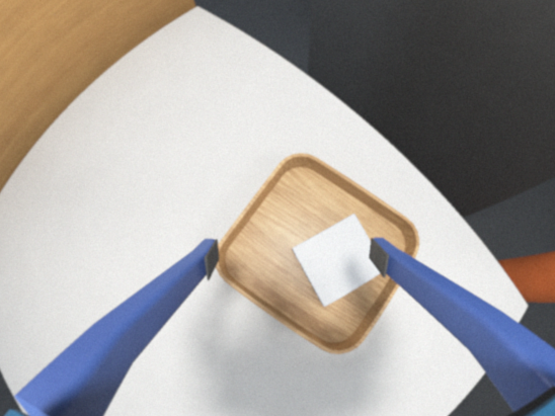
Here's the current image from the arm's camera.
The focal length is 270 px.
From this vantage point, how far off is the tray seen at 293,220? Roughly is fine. 0.29 metres
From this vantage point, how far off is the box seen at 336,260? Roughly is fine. 0.25 metres
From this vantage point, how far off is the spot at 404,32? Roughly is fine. 0.47 metres
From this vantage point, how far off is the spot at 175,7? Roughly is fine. 0.40 metres
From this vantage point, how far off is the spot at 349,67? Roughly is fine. 0.72 metres
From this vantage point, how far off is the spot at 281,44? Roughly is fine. 1.34 metres
